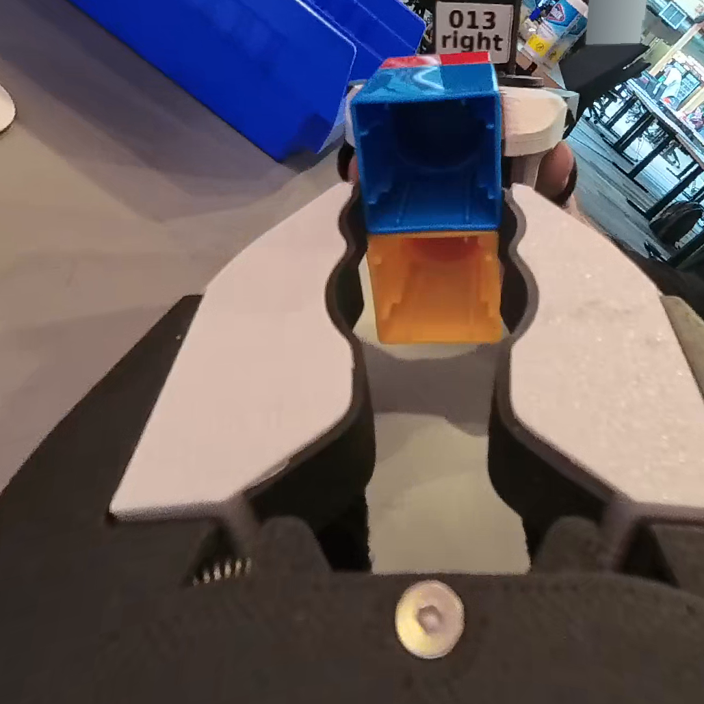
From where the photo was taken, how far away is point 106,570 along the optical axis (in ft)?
0.219

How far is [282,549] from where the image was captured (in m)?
0.065

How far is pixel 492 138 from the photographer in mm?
110

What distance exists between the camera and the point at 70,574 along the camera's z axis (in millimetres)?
67

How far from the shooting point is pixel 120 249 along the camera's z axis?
26.3 centimetres

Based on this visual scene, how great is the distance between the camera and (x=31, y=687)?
0.061 meters

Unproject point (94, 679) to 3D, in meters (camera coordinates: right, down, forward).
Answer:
(-0.020, 0.025, 0.056)

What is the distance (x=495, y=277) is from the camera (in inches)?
5.01

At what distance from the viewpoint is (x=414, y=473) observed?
0.914 feet

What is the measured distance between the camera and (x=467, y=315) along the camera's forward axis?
0.449ft
